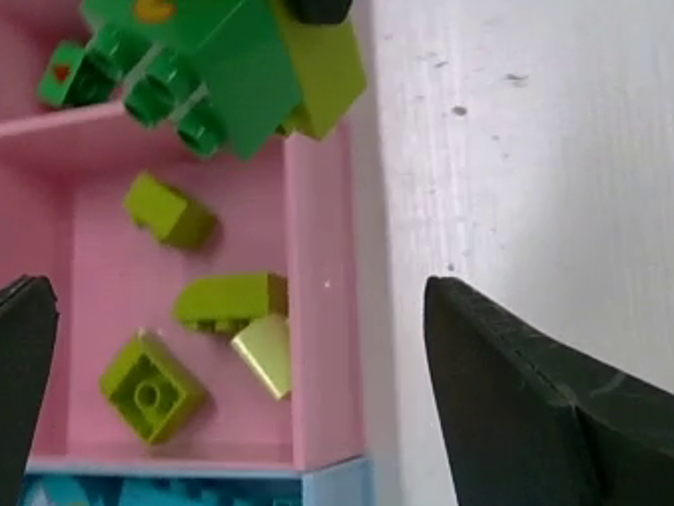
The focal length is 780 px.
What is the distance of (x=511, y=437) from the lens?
4.00 inches

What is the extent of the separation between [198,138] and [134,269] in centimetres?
25.8

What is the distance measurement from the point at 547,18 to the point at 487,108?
0.155 ft

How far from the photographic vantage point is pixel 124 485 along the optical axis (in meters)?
0.337

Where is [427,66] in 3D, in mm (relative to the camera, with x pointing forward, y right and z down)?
(363, 41, -87)

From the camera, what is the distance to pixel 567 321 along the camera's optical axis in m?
0.328

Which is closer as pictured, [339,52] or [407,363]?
[339,52]

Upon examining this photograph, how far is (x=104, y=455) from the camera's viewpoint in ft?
1.077

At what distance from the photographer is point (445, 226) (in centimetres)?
34.9

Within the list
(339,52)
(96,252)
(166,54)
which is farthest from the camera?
(96,252)

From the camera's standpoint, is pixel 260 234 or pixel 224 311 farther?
pixel 260 234

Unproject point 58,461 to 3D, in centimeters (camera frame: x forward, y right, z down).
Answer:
(31.0, -11.2, 8.4)

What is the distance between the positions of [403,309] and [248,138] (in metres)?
0.210

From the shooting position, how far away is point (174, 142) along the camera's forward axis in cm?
36.5

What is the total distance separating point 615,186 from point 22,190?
27.6 cm

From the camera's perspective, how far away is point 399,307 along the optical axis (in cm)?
35.1

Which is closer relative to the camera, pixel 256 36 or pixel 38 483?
pixel 256 36

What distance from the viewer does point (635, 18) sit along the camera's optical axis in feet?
1.104

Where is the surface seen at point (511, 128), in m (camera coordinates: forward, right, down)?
(0.346, 0.075, -0.055)

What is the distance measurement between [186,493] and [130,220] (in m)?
0.126

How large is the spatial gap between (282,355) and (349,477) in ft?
0.184

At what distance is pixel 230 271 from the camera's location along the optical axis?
375mm

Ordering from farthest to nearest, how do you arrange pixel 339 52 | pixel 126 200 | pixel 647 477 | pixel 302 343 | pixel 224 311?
pixel 126 200 → pixel 224 311 → pixel 302 343 → pixel 339 52 → pixel 647 477
